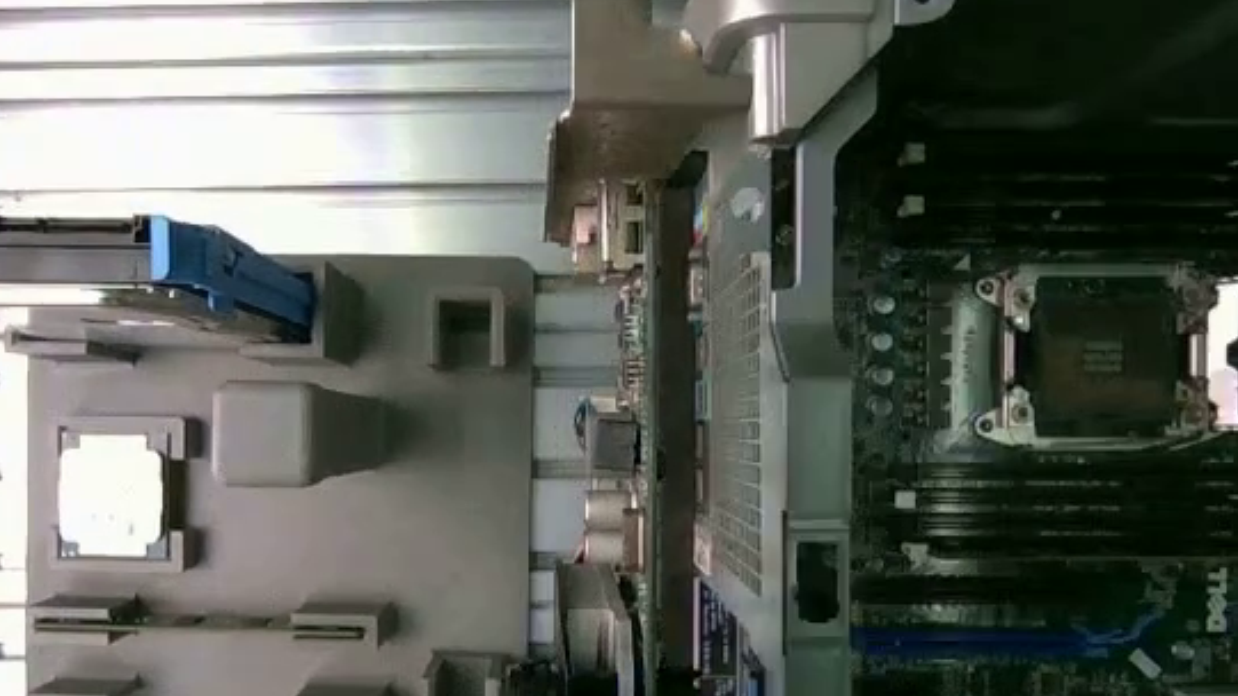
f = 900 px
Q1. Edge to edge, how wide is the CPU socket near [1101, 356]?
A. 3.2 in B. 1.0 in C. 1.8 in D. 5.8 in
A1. A.

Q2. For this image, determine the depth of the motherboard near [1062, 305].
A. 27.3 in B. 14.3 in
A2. B.

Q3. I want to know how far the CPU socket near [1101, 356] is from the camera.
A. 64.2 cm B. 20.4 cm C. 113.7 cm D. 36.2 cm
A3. D.

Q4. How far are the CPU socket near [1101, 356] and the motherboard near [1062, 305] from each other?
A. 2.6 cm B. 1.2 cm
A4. A.

